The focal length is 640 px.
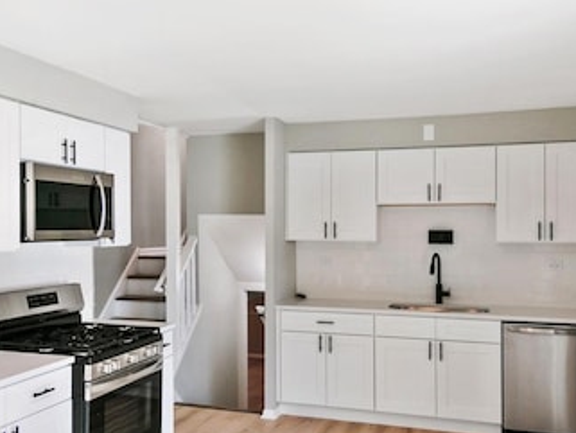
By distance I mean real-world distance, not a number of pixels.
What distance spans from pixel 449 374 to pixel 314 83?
2.35m

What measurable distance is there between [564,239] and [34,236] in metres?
3.65

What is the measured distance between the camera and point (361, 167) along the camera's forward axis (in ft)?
17.3

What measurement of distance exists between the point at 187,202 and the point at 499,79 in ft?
10.7

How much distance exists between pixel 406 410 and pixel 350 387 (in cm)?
46

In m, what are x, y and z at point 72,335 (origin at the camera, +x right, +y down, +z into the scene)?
(-1.22, 0.67, 3.56)

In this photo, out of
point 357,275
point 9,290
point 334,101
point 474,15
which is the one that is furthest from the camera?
point 357,275

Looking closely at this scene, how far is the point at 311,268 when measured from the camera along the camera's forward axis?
571cm

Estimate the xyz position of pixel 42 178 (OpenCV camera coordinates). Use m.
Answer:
(-1.29, -0.19, 3.36)

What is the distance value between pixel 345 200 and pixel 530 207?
141 cm

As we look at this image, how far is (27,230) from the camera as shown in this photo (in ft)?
10.7

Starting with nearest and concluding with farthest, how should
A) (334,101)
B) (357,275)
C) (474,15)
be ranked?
1. (474,15)
2. (334,101)
3. (357,275)

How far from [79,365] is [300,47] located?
1.90 metres

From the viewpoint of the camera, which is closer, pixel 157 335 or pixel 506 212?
pixel 157 335

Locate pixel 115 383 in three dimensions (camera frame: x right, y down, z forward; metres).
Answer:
(-0.91, 0.88, 3.30)

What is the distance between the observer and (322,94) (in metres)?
4.35

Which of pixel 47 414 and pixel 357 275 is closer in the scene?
pixel 47 414

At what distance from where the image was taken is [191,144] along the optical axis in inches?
242

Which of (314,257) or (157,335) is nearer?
(157,335)

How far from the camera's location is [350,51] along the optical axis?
333 cm

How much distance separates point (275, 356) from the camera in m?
5.19

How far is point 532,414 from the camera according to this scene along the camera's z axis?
14.9 feet

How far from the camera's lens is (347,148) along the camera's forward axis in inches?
211
